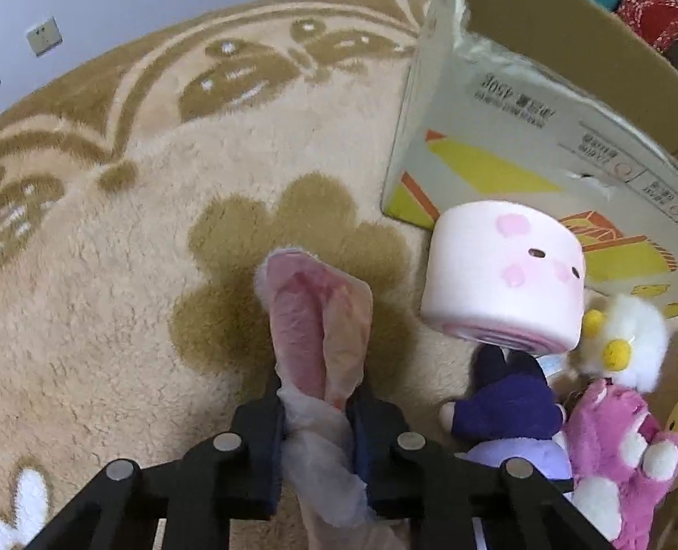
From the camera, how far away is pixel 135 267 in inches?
5.82

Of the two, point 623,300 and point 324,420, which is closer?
point 324,420

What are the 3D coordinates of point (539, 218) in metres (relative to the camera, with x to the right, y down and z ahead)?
(0.083, -0.024, 0.129)

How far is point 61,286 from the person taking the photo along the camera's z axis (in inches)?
5.36

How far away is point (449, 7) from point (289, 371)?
137 millimetres

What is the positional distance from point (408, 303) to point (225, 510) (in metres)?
0.125

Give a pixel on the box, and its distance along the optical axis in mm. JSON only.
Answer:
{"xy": [553, 137], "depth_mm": 97}

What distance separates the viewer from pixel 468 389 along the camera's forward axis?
6.09 inches

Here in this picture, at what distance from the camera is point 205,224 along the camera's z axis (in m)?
0.162

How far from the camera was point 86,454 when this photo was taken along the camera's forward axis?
11.4 centimetres

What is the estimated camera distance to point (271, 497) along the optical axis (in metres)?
0.064

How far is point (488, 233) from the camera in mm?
131

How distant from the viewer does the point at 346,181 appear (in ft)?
0.609

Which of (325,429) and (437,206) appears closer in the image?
(325,429)

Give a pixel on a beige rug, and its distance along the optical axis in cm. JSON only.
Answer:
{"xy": [92, 265], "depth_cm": 14.3}

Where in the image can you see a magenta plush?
(617,436)

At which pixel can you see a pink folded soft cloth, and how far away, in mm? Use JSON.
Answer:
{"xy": [316, 322], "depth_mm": 107}

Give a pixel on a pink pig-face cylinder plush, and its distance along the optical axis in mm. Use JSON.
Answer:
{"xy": [502, 282], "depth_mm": 123}

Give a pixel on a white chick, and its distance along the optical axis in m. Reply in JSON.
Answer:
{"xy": [621, 339], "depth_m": 0.133}

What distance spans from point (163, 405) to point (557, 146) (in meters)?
0.182

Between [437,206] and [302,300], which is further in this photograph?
[437,206]

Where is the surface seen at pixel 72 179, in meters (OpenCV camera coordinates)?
(-0.170, -0.064, 0.175)

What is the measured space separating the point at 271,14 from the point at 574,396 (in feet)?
1.258
